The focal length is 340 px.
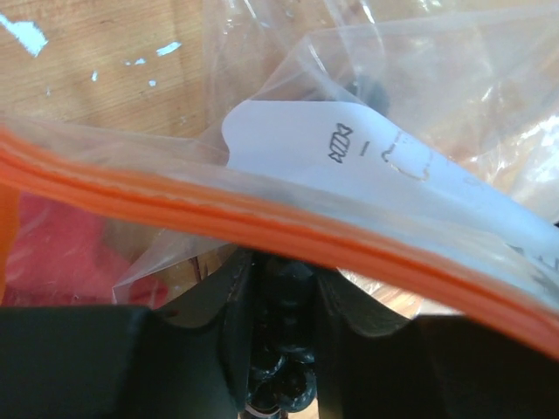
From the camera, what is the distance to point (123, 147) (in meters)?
0.12

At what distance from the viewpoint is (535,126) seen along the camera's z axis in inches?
8.21

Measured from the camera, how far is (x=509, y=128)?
0.20 meters

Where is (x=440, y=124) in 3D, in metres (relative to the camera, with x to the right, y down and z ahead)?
(0.081, -0.046, 0.177)

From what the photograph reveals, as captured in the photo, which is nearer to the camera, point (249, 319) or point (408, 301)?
point (249, 319)

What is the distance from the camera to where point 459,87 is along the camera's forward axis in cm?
17.4

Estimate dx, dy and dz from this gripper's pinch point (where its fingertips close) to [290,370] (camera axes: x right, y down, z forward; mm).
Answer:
(3, 37, -29)

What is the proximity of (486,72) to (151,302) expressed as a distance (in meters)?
0.20

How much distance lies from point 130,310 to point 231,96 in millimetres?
113

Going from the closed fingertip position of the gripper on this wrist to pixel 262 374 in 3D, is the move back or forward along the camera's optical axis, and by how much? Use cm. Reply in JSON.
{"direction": "back", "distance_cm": 3.6}

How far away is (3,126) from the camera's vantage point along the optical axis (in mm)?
106

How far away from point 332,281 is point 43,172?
8.5 cm

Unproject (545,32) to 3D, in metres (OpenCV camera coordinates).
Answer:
(0.149, -0.103, 0.193)

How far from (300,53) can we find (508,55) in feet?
0.41

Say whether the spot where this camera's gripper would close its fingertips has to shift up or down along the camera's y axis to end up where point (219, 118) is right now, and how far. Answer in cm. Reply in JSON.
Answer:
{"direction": "up", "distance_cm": 5.5}

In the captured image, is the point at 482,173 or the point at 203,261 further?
the point at 482,173

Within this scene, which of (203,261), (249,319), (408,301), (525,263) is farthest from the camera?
(408,301)

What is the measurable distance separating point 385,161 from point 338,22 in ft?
0.23

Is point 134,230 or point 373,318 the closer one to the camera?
point 373,318

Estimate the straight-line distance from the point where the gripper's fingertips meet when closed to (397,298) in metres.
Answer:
0.09

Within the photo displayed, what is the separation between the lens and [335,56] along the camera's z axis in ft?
0.48

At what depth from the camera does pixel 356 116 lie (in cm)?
11.6

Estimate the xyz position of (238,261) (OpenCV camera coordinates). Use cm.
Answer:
(-1.6, 1.7, 11.7)

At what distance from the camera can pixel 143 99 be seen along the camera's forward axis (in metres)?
0.12

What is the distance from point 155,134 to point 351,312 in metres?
0.09

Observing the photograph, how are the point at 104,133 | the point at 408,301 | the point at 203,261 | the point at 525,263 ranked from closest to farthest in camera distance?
the point at 525,263 → the point at 104,133 → the point at 203,261 → the point at 408,301

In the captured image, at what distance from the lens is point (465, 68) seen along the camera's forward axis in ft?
0.57
